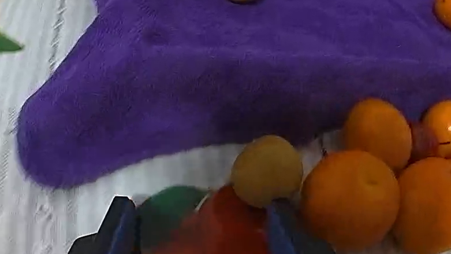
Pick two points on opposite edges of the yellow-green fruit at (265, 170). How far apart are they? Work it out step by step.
True size ≈ 2.8 cm
Opposite edges: (231, 185), (301, 156)
Apparent size = √((301 − 231)² + (185 − 156)²) = 76 px
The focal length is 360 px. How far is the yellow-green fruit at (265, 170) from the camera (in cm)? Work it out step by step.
Depth = focal length × true size / apparent size = 360 × 2.8 / 76 = 13.3 cm
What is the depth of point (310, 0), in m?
0.223
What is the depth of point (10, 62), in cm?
16.3
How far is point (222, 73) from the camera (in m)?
0.133
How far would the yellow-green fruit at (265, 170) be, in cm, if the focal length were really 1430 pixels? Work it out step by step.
Depth = focal length × true size / apparent size = 1430 × 2.8 / 76 = 52.7 cm
